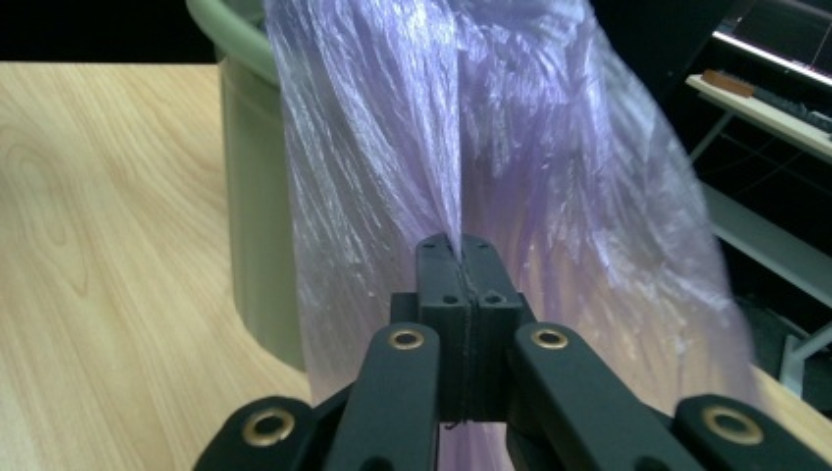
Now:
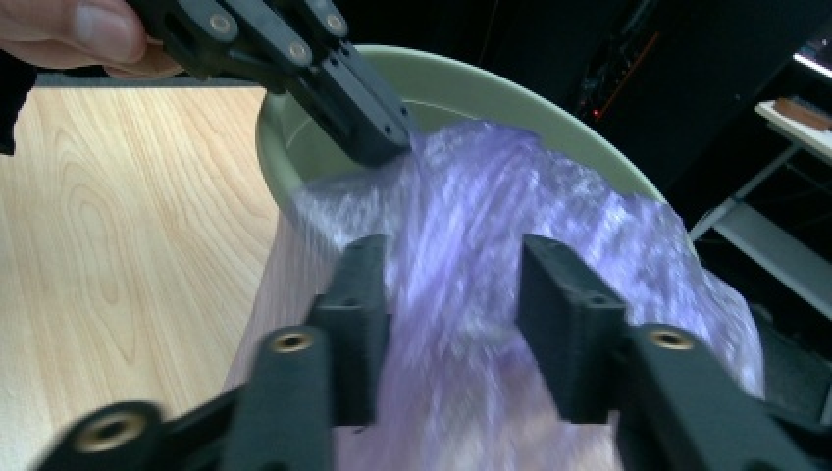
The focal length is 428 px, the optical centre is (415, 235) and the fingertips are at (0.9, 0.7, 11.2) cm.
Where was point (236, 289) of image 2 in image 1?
[192, 231]
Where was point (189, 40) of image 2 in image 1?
out of view
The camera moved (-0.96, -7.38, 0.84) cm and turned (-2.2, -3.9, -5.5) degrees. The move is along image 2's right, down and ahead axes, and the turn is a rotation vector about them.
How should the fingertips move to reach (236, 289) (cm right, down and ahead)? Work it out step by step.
Match in image 1: (192, 231)
Lens distortion: small
With the camera's turn undone = (192, 231) rotated by (2.2, 3.9, 5.5) degrees = (230, 196)
Disparity in y = 196 - 289 = -93 px
Pixels from centre = 196 - 235 = -39 px
Depth = (focal length × move down - pixels from centre × move ahead) / disparity = (428 × (-7.38) - (-39) × 0.84) / (-93) = (-3158.64 - (-32.76)) / (-93) = -3125.88 / (-93) = 33.6 cm
Right of the camera = (x - centre x) × depth / focal length = (236 - 415) × 33.6 / 428 = -14.1 cm
Down from the camera = (y - centre y) × depth / focal length = (289 - 235) × 33.6 / 428 = 4.2 cm
From the fingertips = (right, down, depth) - fingertips = (-14.1, 4.2, 33.6) - (0.9, 0.7, 11.2) = (-15.0, 3.5, 22.4) cm
Is that point where the fingertips would close? no
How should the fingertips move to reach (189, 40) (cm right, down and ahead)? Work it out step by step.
Match in image 1: out of view, so can't triangulate
Depth ≈ 12.1 cm
Right of the camera = (x - centre x) × depth / focal length = (189 - 415) × 12.1 / 428 = -6.4 cm
Down from the camera = (y - centre y) × depth / focal length = (40 - 235) × 12.1 / 428 = -5.5 cm
From the fingertips = (right, down, depth) - fingertips = (-6.4, -5.5, 12.1) - (0.9, 0.7, 11.2) = (-7.3, -6.2, 0.9) cm
Is that point where the fingertips would close? no
